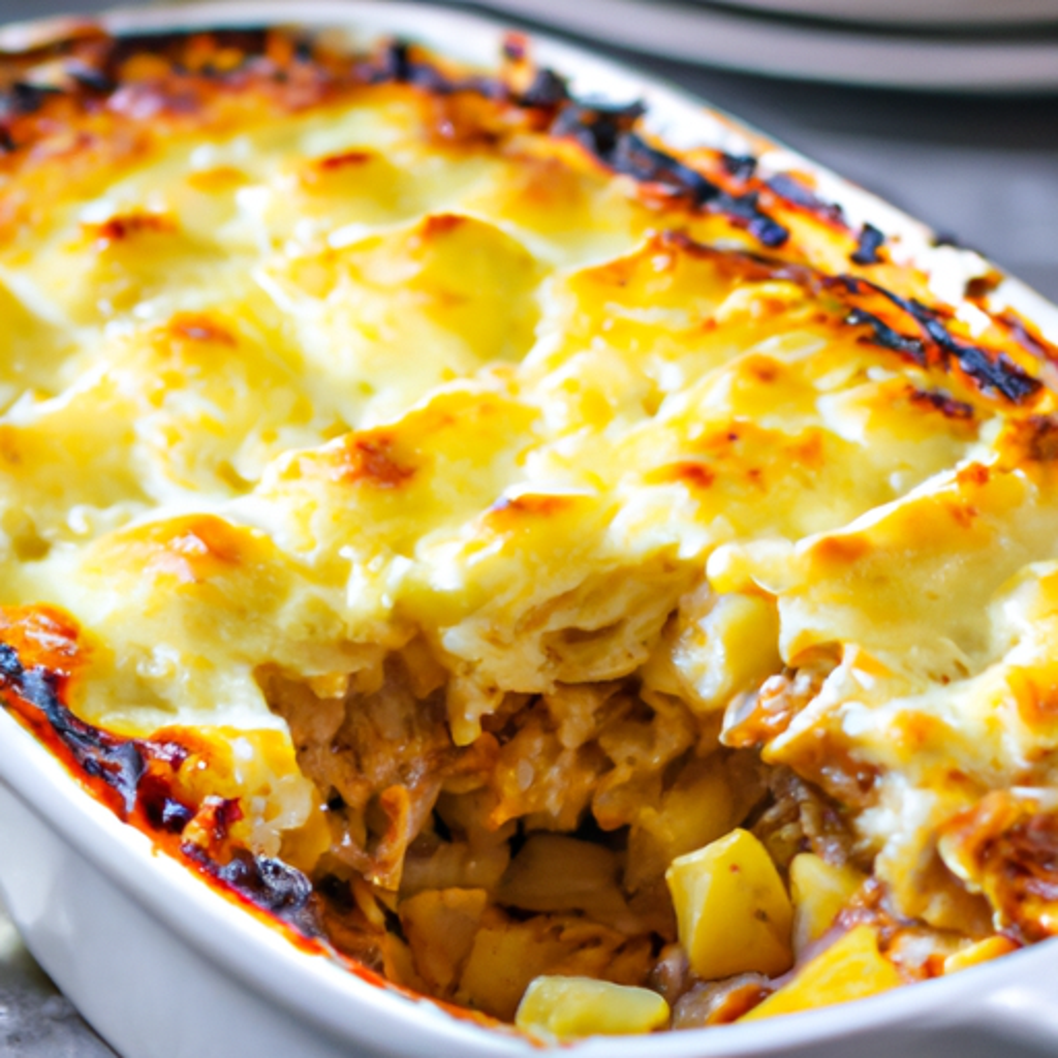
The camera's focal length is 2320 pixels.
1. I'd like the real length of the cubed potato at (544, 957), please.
3.1 cm
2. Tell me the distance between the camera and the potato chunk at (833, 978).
34.4 cm
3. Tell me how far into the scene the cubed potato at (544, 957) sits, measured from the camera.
38.6 cm
